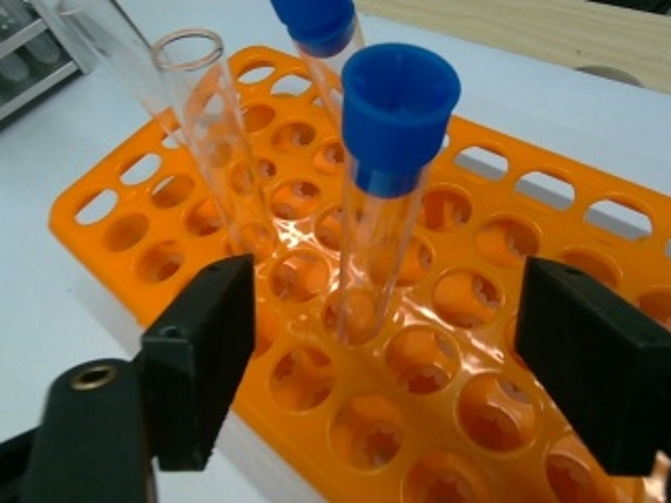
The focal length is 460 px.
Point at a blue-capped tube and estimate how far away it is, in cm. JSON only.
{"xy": [321, 22], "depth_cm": 8.6}
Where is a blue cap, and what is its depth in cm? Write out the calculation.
Position in the image: (399, 78)
Edge pixels: (401, 45), (401, 193)
Span in pixels = 193 − 45 = 148 px
True span ≈ 1.8 cm
Distance from the camera = focal length × true span / span in pixels = 460 × 1.8 / 148 = 5.6 cm
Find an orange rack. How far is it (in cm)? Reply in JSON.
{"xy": [412, 416], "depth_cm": 11.2}
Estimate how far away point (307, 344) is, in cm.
12.7
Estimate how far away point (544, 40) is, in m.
0.285
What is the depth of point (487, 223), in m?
0.140
